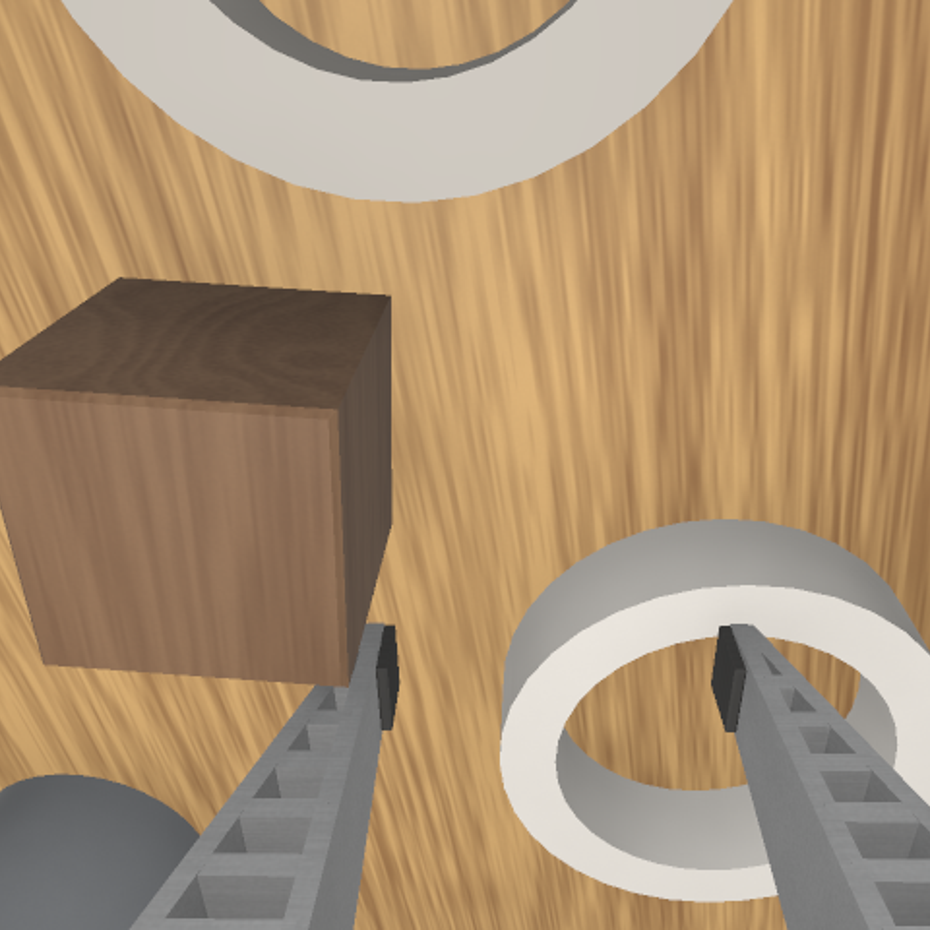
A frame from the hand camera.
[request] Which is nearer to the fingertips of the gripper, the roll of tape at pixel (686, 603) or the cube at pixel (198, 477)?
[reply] roll of tape
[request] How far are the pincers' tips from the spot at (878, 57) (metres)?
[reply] 0.124
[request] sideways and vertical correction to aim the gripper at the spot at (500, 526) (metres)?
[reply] left 0.012; up 0.015
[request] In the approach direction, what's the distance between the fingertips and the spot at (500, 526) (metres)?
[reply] 0.026
